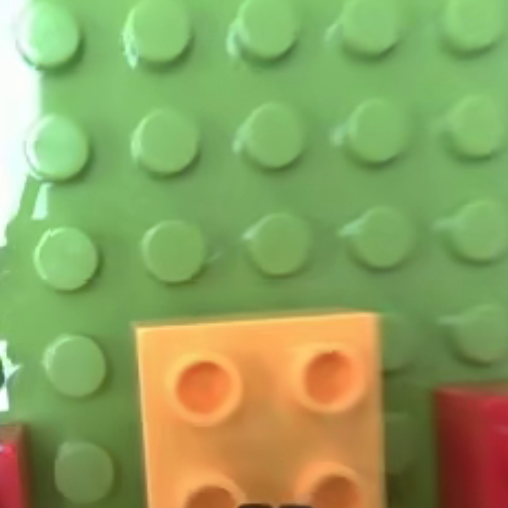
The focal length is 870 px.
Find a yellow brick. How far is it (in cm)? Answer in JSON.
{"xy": [262, 451], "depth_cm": 11.5}
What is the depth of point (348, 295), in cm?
13.7
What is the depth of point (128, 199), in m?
0.132
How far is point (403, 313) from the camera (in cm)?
13.8
